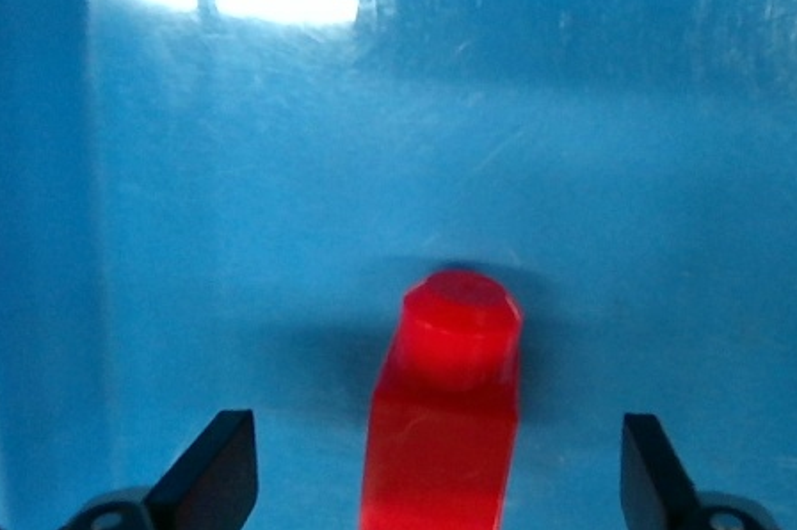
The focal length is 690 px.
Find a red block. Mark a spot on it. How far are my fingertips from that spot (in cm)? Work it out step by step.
Where the fingertips would meet: pixel (437, 460), depth ≈ 16.4 cm
Red block: pixel (438, 443), depth ≈ 14.3 cm
Ahead = object depth − fingertip depth = 14.3 − 16.4 = -2.1 cm
Right of the fingertips ≈ 0.2 cm
Down from the fingertips ≈ -1.2 cm
Total distance = √(ahead² + right² + down²) = √((-2.1)² + 0.2² + (-1.2)²) = 2.4 cm
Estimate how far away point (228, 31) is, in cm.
15.0
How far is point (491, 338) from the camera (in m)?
0.142
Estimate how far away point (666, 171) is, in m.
0.154
